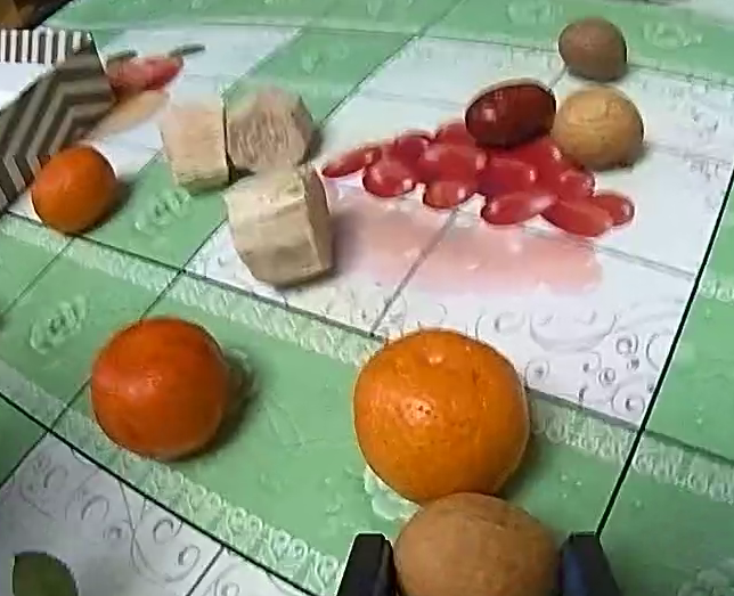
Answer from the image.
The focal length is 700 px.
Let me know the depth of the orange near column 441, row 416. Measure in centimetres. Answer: About 11.7 centimetres
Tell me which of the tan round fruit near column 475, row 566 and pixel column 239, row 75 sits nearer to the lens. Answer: The tan round fruit near column 475, row 566
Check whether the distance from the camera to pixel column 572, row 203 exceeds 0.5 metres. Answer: Nope
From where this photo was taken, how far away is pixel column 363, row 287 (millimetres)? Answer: About 180 millimetres
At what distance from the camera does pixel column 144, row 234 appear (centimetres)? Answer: About 22.2 centimetres
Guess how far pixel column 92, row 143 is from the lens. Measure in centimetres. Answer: About 27.8 centimetres
